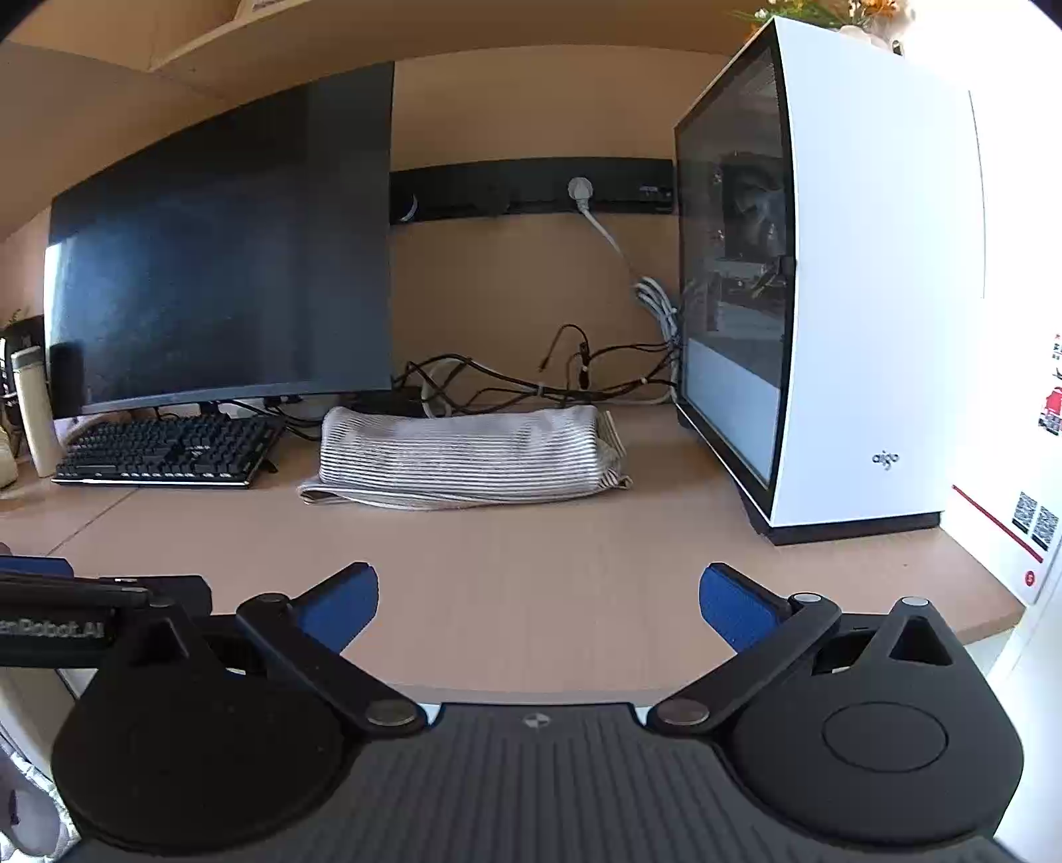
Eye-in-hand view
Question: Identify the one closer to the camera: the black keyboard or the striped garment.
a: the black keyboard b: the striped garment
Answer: b

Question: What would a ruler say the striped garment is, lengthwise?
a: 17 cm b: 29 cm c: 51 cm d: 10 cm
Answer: b

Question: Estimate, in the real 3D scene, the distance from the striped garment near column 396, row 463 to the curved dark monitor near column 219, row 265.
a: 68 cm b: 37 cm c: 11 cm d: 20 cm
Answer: b

